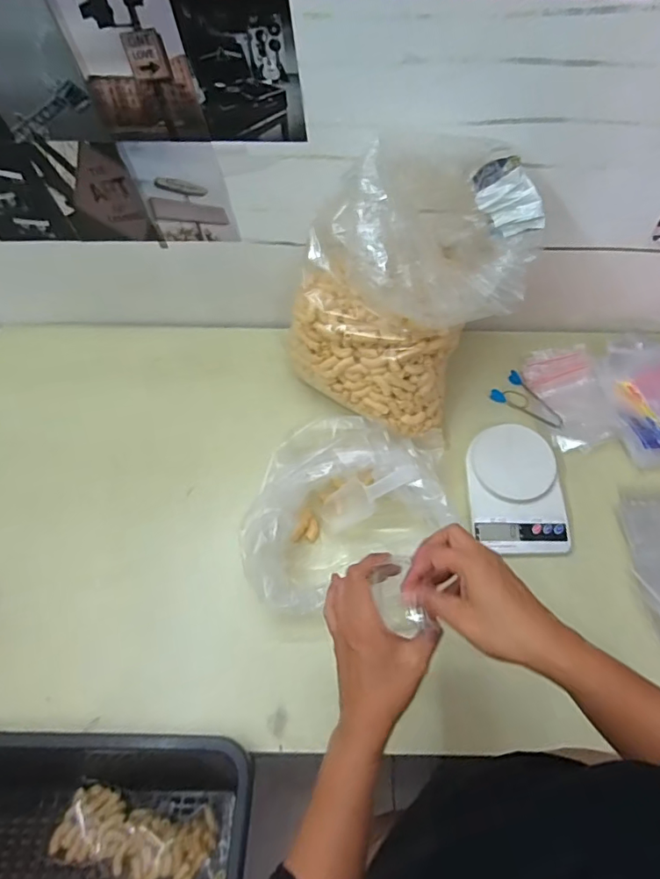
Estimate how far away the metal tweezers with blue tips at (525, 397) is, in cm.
81.3
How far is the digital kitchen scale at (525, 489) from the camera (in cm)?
72.5
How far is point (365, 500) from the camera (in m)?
0.675
